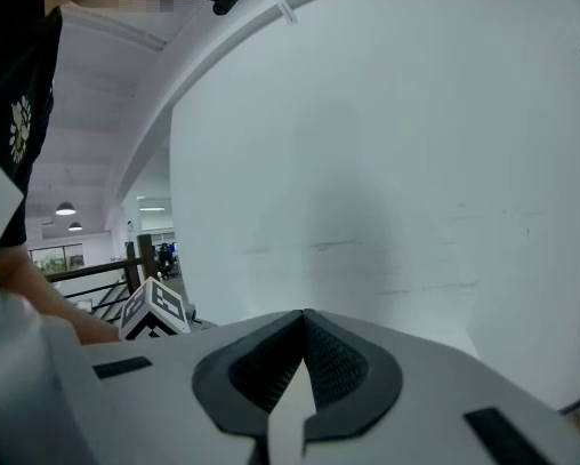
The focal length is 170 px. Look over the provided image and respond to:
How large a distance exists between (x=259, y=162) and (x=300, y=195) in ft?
0.70

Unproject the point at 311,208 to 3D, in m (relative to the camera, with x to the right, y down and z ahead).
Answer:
(0.063, -0.073, 0.512)

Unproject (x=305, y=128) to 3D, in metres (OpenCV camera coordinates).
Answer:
(0.045, -0.329, 0.491)

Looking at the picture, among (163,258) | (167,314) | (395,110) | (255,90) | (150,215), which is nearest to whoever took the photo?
(167,314)

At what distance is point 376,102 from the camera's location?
1.212ft

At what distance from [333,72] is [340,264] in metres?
0.61

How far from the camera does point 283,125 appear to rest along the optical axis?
0.53 m

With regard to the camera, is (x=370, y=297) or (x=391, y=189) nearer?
(x=391, y=189)

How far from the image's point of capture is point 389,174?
1.259 feet

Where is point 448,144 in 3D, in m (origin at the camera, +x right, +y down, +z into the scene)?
(0.386, -0.215, 0.294)

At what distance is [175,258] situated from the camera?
5063mm

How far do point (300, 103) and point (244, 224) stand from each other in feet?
1.58

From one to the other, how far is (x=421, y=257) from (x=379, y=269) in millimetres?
114

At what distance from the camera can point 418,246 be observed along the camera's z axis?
0.36m

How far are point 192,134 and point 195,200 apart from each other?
1.290ft

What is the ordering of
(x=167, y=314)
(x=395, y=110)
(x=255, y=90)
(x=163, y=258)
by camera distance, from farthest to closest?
(x=163, y=258)
(x=255, y=90)
(x=395, y=110)
(x=167, y=314)

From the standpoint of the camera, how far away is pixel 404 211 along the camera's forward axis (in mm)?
375

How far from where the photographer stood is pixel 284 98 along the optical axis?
1.690ft

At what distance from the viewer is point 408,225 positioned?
0.38 metres

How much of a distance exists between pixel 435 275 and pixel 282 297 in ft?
1.61

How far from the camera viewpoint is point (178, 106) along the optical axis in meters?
0.94

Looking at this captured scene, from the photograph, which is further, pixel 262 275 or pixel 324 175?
pixel 262 275

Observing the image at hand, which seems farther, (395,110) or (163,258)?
(163,258)
